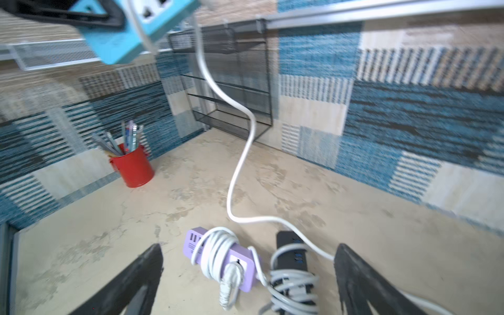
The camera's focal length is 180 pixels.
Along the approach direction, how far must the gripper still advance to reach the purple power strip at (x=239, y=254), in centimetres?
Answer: 14.3
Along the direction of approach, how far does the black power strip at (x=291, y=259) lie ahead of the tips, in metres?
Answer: 0.135
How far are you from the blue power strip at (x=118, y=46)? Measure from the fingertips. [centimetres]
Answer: 21.5
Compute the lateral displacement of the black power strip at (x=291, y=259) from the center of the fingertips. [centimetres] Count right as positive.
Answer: +7.1
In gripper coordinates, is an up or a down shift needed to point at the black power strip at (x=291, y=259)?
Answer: down
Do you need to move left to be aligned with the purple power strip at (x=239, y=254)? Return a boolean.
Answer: true
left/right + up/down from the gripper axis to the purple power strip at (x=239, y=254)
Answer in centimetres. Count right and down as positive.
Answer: (-2.0, +19.4)
